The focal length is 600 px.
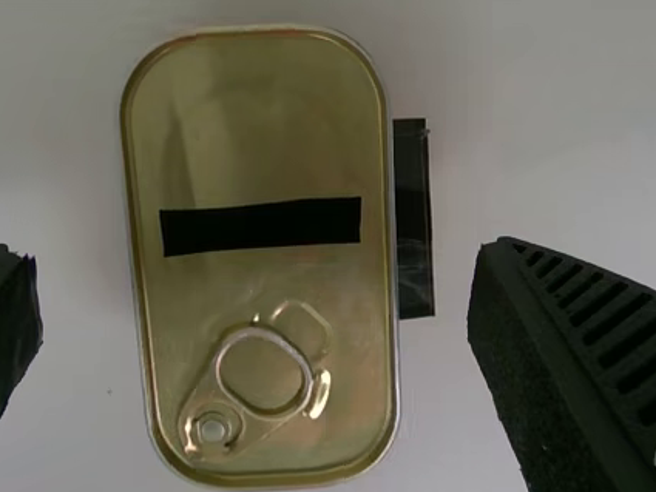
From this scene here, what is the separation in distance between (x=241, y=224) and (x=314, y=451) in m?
0.052

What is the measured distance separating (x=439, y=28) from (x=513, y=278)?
9.0 cm

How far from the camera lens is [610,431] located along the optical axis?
7.6 centimetres

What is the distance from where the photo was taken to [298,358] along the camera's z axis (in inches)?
4.99

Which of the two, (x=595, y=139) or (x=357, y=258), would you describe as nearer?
(x=357, y=258)

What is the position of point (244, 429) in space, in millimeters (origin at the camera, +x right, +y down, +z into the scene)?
(-18, 39, 129)

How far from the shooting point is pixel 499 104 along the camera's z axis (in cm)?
17.3

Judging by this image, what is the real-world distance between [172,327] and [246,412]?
24 millimetres

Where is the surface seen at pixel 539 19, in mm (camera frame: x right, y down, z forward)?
(60, -64, 169)

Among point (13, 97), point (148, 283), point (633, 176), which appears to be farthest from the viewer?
point (633, 176)

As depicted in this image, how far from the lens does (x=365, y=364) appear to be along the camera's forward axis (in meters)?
0.129

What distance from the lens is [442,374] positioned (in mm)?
188

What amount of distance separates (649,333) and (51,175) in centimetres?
14.9

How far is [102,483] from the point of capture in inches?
7.30

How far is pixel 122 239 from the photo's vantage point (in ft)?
0.560

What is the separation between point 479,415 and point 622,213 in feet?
0.246

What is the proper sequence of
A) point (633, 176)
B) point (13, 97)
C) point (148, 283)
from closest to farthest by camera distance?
point (148, 283) → point (13, 97) → point (633, 176)

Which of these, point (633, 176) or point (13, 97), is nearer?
point (13, 97)

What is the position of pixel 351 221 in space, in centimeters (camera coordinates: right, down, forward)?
(0.5, -0.5, 12.3)

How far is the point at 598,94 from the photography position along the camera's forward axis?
175 mm

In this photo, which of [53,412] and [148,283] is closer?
[148,283]

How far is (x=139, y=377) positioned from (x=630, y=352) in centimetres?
13.7

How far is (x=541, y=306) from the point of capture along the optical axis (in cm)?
9.9
